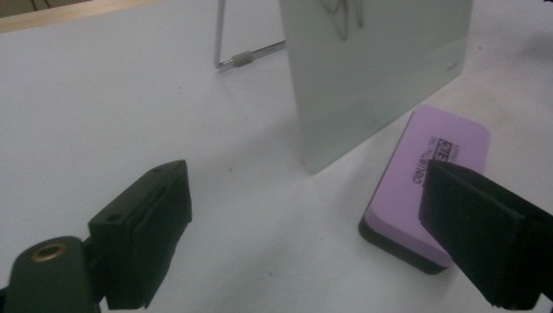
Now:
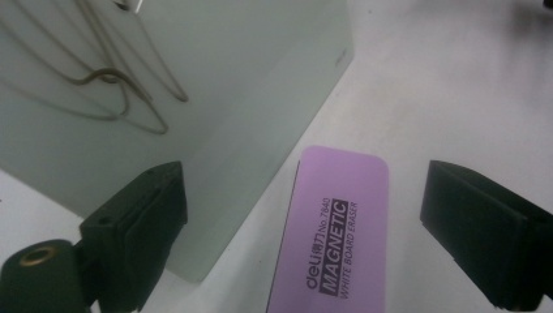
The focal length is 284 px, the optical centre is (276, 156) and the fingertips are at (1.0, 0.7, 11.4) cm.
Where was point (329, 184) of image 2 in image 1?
[437, 129]
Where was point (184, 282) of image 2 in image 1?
[301, 169]
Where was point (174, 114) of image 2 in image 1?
[352, 31]
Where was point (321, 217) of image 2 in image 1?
[428, 145]
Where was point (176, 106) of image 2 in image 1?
[356, 27]
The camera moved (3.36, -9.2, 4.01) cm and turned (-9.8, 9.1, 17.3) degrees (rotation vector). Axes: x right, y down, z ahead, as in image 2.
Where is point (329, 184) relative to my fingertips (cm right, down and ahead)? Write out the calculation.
In image 1: (437, 129)
Lens distortion: small
Without the rotation = (437, 129) rotated by (9.8, -9.1, -17.3) degrees = (366, 44)
Disparity in y = 44 - 184 = -140 px
Pixels from centre = 44 - 156 = -112 px
Depth = (focal length × move down - pixels from centre × move ahead) / disparity = (284 × (-9.2) - (-112) × 4.01) / (-140) = (-2612.8 - (-449.12)) / (-140) = -2163.68 / (-140) = 15.5 cm
Right of the camera = (x - centre x) × depth / focal length = (329 - 276) × 15.5 / 284 = 2.9 cm
Down from the camera = (y - centre y) × depth / focal length = (184 - 156) × 15.5 / 284 = 1.5 cm
Offset = (right, down, depth) - fingertips = (2.9, 1.5, 15.5) - (1.0, 0.7, 11.4) = (1.9, 0.8, 4.1) cm
Between the fingers? no
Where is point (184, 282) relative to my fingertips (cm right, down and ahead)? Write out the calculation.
In image 1: (301, 169)
Lens distortion: small
Without the rotation = (301, 169) rotated by (9.8, -9.1, -17.3) degrees = (252, 120)
Disparity in y = 120 - 282 = -162 px
Pixels from centre = 120 - 156 = -36 px
Depth = (focal length × move down - pixels from centre × move ahead) / disparity = (284 × (-9.2) - (-36) × 4.01) / (-162) = (-2612.8 - (-144.36)) / (-162) = -2468.44 / (-162) = 15.2 cm
Right of the camera = (x - centre x) × depth / focal length = (184 - 276) × 15.2 / 284 = -4.9 cm
Down from the camera = (y - centre y) × depth / focal length = (282 - 156) × 15.2 / 284 = 6.7 cm
Offset = (right, down, depth) - fingertips = (-4.9, 6.7, 15.2) - (1.0, 0.7, 11.4) = (-5.9, 6.0, 3.8) cm
Between the fingers? no
